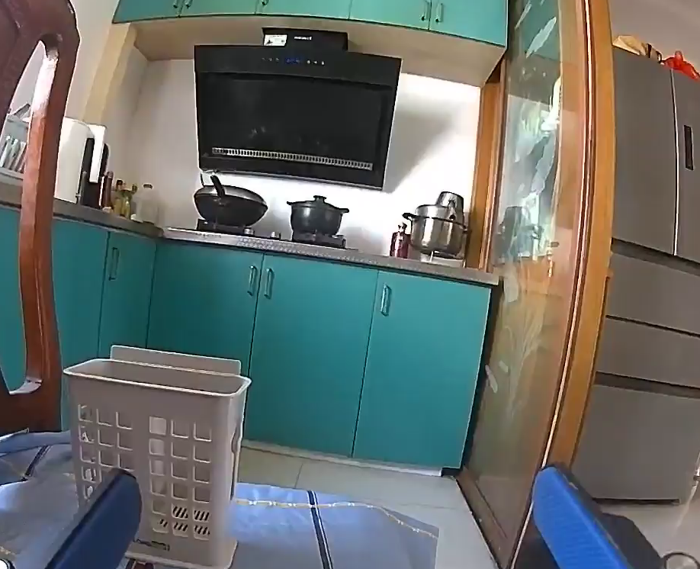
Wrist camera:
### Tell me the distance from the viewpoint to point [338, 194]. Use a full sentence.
Point [338, 194] has a depth from the camera of 209 cm.

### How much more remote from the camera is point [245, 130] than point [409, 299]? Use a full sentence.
From the viewpoint, point [245, 130] is farther than point [409, 299] by approximately 30 cm.

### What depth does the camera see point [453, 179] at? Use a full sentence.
The picture puts point [453, 179] at a depth of 211 cm.

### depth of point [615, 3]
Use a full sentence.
Point [615, 3] sits 173 cm from the camera.

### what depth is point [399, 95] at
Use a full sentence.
The distance between the lens and point [399, 95] is 213 cm.

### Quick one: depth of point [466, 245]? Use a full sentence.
Looking through the camera, point [466, 245] is about 206 cm away.

